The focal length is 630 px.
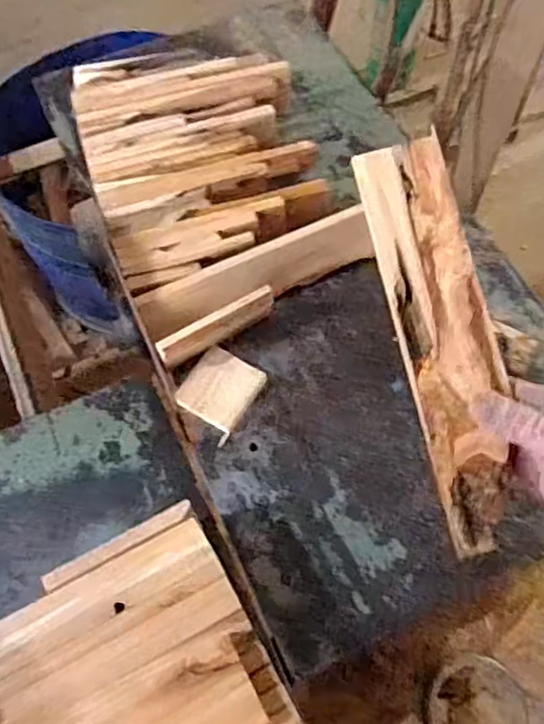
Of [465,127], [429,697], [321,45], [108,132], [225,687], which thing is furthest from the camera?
[465,127]

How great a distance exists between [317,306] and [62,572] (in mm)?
371

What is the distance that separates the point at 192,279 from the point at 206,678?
0.370 m

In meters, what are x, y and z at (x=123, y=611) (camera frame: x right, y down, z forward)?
(-0.118, 0.198, 0.500)

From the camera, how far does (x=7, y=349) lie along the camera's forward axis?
740mm

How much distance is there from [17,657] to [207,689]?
150 millimetres

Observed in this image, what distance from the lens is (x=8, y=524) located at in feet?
1.969

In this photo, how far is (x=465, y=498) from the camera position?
463mm

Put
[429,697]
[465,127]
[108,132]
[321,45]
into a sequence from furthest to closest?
[465,127], [321,45], [108,132], [429,697]

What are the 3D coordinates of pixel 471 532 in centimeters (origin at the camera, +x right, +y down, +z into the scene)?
(14.6, 12.5, 46.2)

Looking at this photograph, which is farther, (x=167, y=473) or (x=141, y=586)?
(x=167, y=473)

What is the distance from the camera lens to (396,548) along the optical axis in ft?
1.905

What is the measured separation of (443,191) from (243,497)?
33.0 cm

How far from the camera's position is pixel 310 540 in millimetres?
589

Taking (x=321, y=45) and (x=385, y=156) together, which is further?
(x=321, y=45)

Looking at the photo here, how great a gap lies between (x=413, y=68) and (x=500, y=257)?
1455mm

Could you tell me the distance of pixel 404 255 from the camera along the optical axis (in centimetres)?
48.5

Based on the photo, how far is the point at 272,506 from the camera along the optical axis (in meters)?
0.604

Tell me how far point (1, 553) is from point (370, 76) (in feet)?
5.640

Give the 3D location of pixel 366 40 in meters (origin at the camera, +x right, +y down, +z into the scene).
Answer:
(0.272, -0.925, 1.797)

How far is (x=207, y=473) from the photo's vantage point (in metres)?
0.613

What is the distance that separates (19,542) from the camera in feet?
1.945
